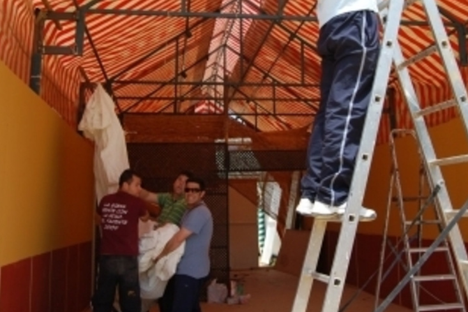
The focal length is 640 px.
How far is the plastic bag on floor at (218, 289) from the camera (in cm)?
798.0
